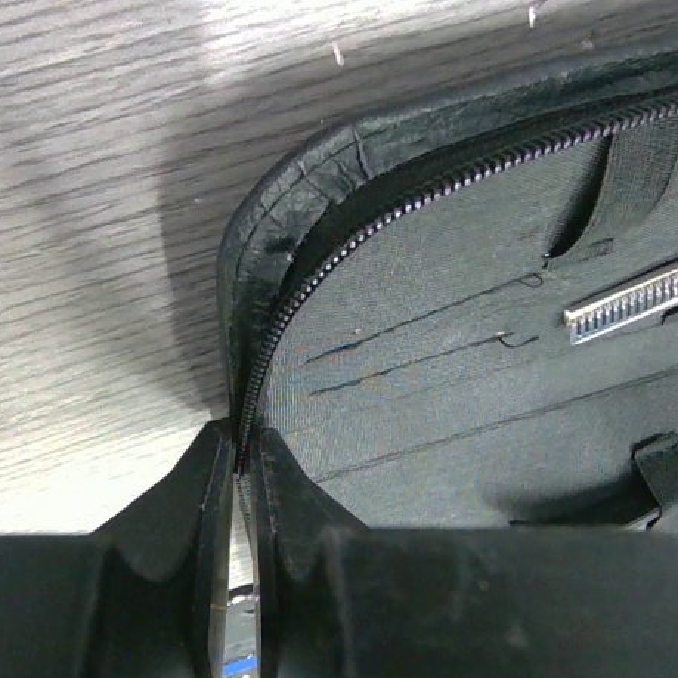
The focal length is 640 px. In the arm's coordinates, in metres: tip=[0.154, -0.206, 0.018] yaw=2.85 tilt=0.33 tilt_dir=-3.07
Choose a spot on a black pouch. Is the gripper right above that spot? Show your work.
Black pouch: pixel (547, 281)
Where the gripper would land: (226, 410)
Offset right in the image ≈ 0.074 m
Offset up in the image ≈ 0.029 m
Image right, in the arm's axes = (cos(yaw), sin(yaw)) = (cos(2.85), sin(2.85)) = (-0.958, 0.287)
Image up, in the arm's axes = (-sin(yaw), cos(yaw)) = (-0.287, -0.958)
Move = offset right · image right + offset up · image up = 0.074 · (-0.958, 0.287) + 0.029 · (-0.287, -0.958) = (-0.079, -0.007) m
Goal = tip + move = (0.154, -0.206) + (-0.079, -0.007) = (0.075, -0.213) m
Length of the move = √((-0.079)² + (-0.007)²) = 0.079 m
Lined up (within 0.02 m)? 0.079 ≥ 0.02, so no
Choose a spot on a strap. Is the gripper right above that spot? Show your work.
Strap: pixel (643, 151)
Where the gripper would land: (226, 410)
Offset right in the image ≈ 0.083 m
Offset up in the image ≈ 0.060 m
Image right, in the arm's axes = (cos(yaw), sin(yaw)) = (cos(2.85), sin(2.85)) = (-0.958, 0.287)
Image up, in the arm's axes = (-sin(yaw), cos(yaw)) = (-0.287, -0.958)
Move = offset right · image right + offset up · image up = 0.083 · (-0.958, 0.287) + 0.060 · (-0.287, -0.958) = (-0.097, -0.034) m
Goal = tip + move = (0.154, -0.206) + (-0.097, -0.034) = (0.057, -0.240) m
Length of the move = √((-0.097)² + (-0.034)²) = 0.103 m
Lined up (within 0.02 m)? 0.103 ≥ 0.02, so no
